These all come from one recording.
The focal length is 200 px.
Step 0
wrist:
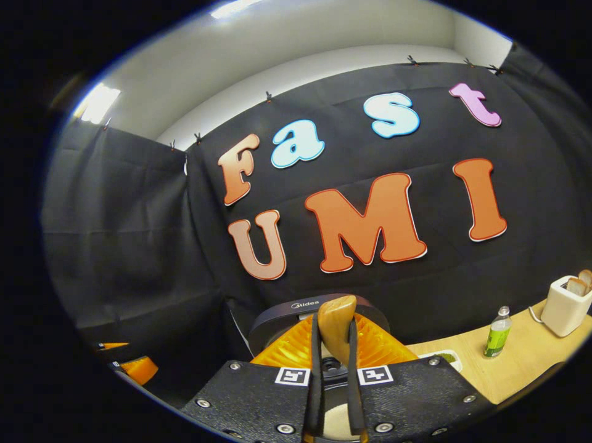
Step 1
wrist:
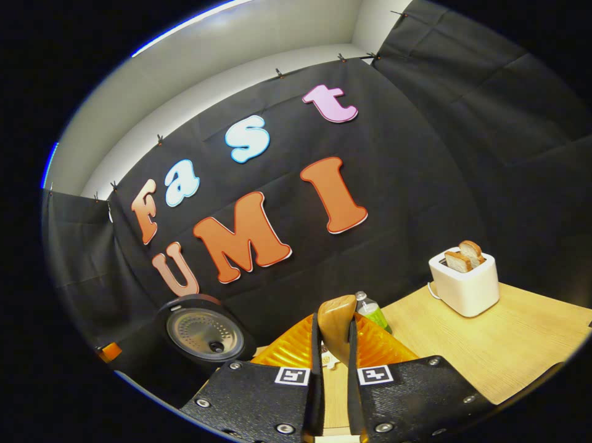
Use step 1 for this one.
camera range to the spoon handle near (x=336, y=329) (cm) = 11.4
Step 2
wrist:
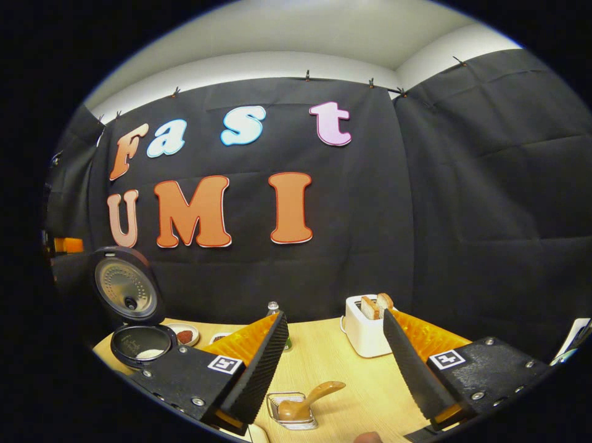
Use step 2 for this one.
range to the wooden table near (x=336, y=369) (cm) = 38.7
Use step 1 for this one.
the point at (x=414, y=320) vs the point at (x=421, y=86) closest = point at (x=414, y=320)
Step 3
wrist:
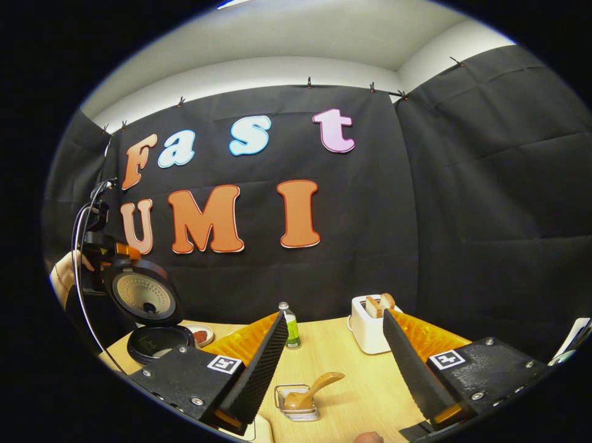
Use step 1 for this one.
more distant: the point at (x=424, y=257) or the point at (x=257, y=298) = point at (x=257, y=298)
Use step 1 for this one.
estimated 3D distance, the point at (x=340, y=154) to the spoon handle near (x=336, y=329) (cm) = 72.6
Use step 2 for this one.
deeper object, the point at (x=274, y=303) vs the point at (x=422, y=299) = point at (x=422, y=299)
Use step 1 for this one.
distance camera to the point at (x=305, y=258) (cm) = 73.3
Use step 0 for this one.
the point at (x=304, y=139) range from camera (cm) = 71.7
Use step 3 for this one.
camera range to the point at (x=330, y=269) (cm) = 82.4
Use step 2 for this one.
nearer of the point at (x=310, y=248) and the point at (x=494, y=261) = point at (x=494, y=261)
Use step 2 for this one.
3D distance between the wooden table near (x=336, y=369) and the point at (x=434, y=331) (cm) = 48.8
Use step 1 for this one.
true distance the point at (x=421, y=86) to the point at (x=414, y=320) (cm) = 110.1
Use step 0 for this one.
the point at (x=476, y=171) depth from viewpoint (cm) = 42.2
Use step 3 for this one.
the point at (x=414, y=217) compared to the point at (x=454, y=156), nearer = point at (x=454, y=156)
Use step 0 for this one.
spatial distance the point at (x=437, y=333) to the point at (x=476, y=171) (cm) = 68.4
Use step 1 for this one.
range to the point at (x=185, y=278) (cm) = 83.4
